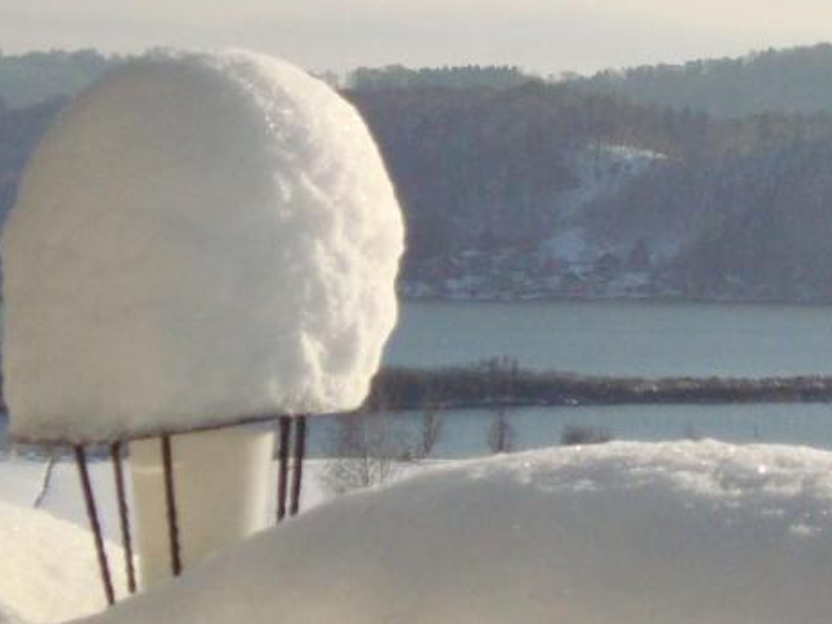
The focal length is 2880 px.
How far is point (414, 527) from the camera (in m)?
2.382
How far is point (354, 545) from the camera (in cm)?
238.7
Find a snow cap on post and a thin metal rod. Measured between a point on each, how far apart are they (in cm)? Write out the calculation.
Snow cap on post: at (195, 251), depth ≈ 287.9 cm
Thin metal rod: at (94, 522), depth ≈ 294.5 cm
Difference in the image plane ≈ 30.2 cm
Depth difference = 294.5 - 287.9 = 6.6 cm
Straight-line distance = √(difference in the image plane² + depth difference²) = √(30.2² + 6.6²) = 30.9 cm
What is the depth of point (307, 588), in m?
2.379
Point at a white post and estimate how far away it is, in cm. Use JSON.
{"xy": [199, 493], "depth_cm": 306.1}
